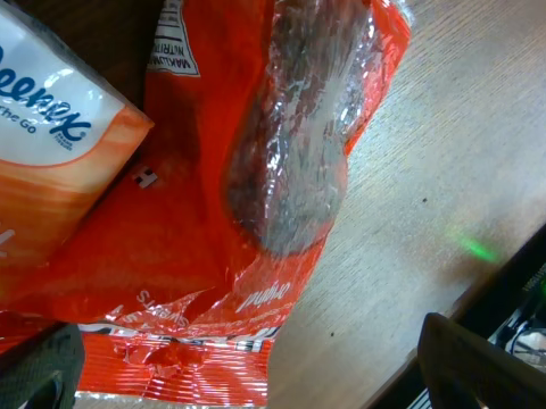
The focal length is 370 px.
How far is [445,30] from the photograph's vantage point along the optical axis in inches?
7.03

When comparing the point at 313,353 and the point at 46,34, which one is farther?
the point at 313,353

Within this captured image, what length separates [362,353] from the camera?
0.917 feet

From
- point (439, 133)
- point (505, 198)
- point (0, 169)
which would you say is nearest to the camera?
point (0, 169)

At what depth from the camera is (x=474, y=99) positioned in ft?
0.72

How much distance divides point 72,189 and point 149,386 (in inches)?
2.77

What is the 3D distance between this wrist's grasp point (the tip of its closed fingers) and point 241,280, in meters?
0.01

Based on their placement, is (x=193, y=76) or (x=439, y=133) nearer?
(x=193, y=76)

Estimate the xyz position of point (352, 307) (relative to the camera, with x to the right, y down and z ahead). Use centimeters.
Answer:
(5.1, 6.6, 24.0)

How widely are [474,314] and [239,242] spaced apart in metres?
0.36

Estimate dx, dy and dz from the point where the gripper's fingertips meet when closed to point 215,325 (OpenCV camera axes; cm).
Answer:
(-1.0, 0.0, 0.6)

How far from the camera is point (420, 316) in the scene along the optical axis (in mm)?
312

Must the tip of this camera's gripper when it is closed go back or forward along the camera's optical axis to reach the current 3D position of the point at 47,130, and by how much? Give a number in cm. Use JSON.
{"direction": "back", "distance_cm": 1.8}

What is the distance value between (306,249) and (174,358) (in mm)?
57

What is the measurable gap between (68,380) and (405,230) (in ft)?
0.67

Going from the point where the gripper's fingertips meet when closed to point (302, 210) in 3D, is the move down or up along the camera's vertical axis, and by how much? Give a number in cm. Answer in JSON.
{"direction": "up", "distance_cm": 3.2}

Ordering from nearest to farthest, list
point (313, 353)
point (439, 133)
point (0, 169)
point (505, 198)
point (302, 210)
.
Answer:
point (0, 169), point (302, 210), point (439, 133), point (313, 353), point (505, 198)

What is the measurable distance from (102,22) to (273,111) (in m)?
0.06

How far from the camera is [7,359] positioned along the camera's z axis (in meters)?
0.07

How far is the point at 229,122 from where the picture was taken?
0.288 feet

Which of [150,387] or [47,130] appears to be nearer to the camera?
[47,130]

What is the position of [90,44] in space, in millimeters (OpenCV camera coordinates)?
(-50, -44, 98)

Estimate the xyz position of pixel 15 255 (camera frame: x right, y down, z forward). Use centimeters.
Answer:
(-6.2, 1.2, 8.5)

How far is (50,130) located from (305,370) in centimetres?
21.9

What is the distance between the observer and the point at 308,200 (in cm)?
10.4

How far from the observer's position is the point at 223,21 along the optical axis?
3.32 inches

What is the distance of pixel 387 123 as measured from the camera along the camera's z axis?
0.18 m
